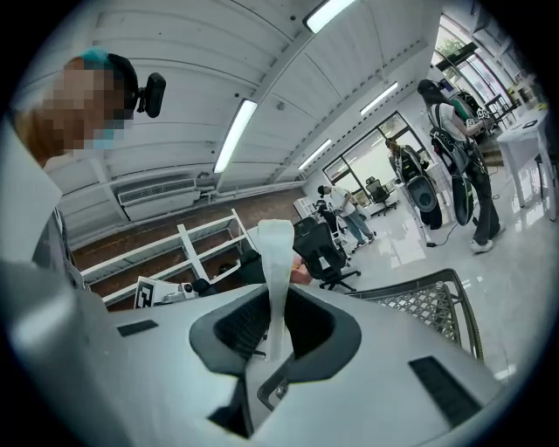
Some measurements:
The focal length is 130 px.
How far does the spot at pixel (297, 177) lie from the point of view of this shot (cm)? 517.8 centimetres
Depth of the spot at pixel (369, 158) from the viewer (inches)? 149.5 inches
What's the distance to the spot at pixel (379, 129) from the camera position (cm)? 320.1 centimetres
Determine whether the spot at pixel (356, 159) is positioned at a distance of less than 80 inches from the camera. no
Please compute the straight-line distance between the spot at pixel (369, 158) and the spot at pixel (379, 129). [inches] 41.1 inches
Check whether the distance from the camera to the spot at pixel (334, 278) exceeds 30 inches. yes
